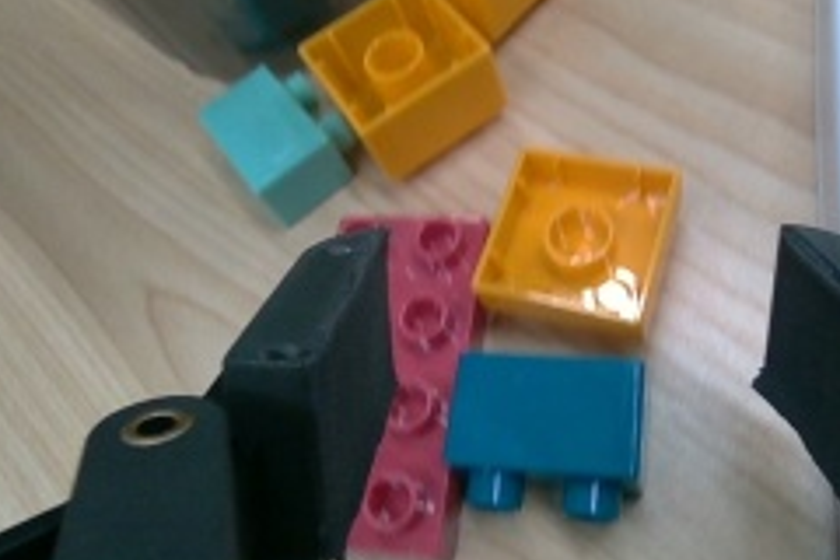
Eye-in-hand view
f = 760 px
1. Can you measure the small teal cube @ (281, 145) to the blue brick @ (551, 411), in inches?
3.3 in
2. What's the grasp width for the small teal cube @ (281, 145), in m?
0.019 m
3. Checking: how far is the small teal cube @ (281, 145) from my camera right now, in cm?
16.3 cm
